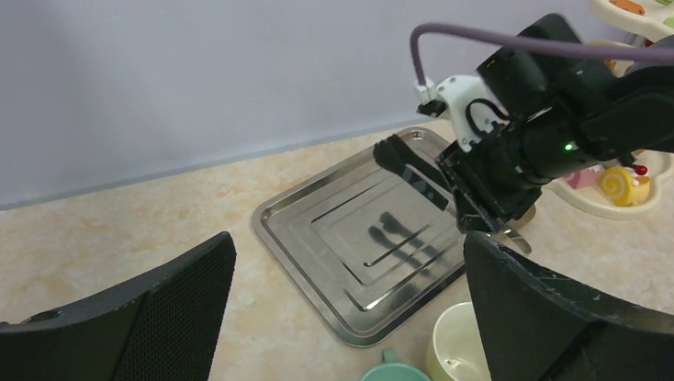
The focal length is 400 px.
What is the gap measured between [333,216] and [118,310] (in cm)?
49.6

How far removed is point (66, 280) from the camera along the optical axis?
51.2 centimetres

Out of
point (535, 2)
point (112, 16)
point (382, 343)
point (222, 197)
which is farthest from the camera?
point (535, 2)

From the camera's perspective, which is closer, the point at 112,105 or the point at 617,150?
the point at 617,150

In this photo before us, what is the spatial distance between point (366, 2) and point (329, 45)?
83mm

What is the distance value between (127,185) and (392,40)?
1.586 ft

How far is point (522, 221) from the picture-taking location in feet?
1.816

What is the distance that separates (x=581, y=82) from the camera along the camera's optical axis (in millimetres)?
267

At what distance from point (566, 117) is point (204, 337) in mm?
282

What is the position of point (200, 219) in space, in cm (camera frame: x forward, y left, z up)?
(57.7, 19.6, -4.2)

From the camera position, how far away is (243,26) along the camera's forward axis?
55.2 cm

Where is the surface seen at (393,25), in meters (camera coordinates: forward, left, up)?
(0.617, -0.089, 0.259)

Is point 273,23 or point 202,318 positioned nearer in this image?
point 202,318

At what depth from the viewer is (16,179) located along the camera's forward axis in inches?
23.74

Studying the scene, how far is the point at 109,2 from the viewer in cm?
48.6

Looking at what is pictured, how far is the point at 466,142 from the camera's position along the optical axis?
0.383m

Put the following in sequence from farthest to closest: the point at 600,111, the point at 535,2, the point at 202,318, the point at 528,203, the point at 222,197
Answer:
the point at 535,2
the point at 222,197
the point at 528,203
the point at 600,111
the point at 202,318

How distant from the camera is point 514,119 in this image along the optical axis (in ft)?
1.062

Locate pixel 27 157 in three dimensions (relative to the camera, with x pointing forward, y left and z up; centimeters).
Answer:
(58.5, 45.1, 4.8)

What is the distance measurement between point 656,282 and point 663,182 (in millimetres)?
205

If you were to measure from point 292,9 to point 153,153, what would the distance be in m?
0.315

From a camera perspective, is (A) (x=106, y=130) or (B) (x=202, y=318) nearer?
(B) (x=202, y=318)

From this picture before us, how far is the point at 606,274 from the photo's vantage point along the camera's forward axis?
1.626ft
